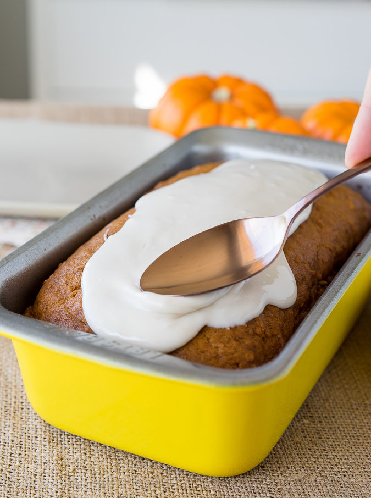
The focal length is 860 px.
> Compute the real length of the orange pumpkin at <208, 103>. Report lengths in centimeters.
8.5 centimetres
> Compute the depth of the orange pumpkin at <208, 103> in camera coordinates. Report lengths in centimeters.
60.5 centimetres
